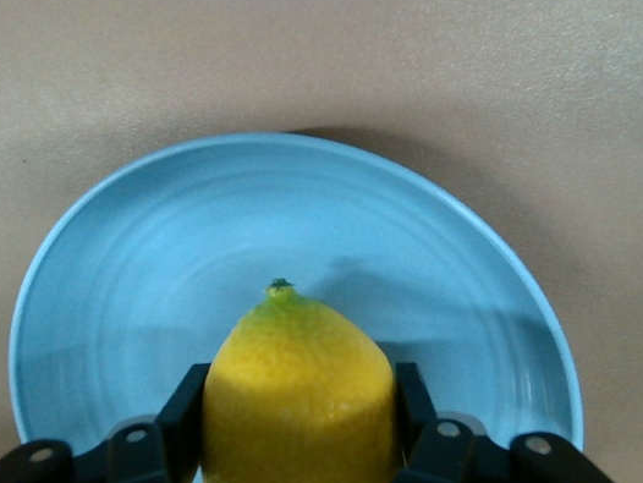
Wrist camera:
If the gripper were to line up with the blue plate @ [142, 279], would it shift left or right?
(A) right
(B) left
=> B
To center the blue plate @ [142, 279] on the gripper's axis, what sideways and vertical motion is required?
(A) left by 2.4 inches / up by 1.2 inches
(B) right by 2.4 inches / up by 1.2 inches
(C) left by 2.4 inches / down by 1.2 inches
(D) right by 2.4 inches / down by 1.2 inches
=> A
